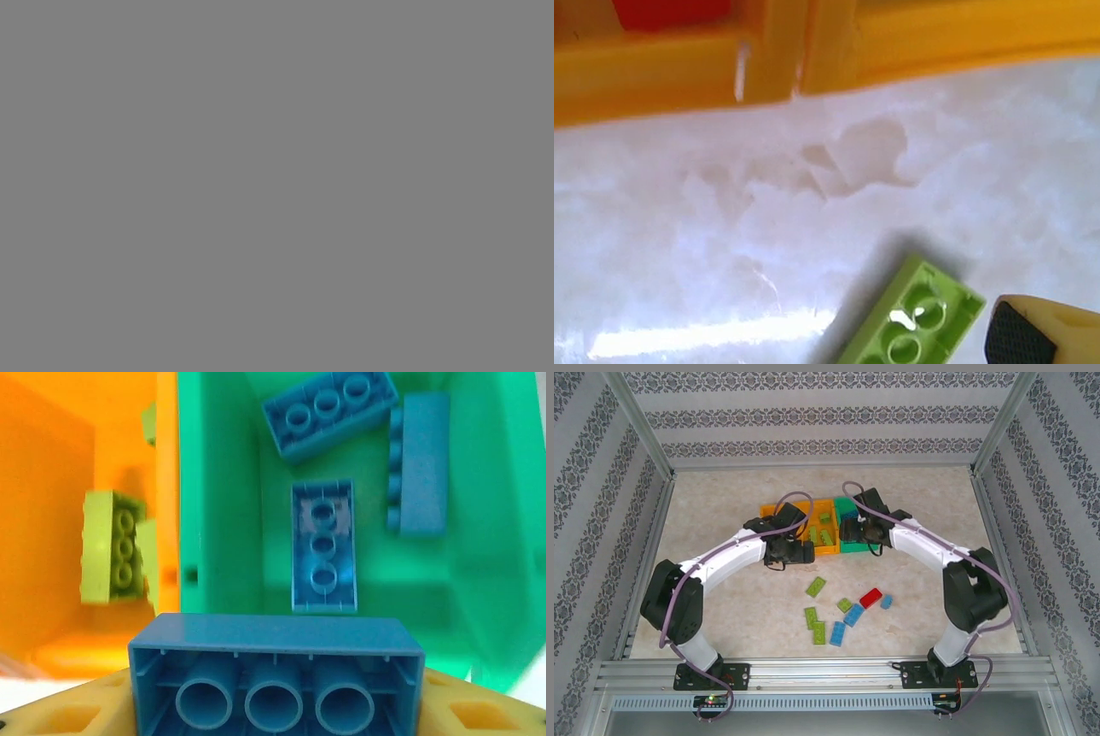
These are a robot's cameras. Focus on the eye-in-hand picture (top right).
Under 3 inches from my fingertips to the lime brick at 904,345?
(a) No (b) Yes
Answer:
a
